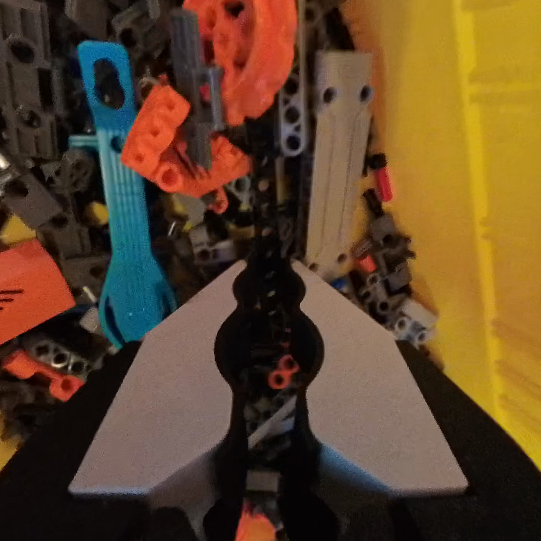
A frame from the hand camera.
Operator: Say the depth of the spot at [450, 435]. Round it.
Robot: ~0.07 meters
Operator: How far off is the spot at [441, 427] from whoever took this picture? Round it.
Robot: ~0.07 meters
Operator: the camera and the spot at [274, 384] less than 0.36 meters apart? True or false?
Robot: true
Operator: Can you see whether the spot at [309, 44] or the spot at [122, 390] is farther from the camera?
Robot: the spot at [309, 44]
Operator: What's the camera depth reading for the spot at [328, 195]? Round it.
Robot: ~0.15 meters
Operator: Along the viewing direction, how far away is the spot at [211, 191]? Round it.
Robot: ~0.14 meters
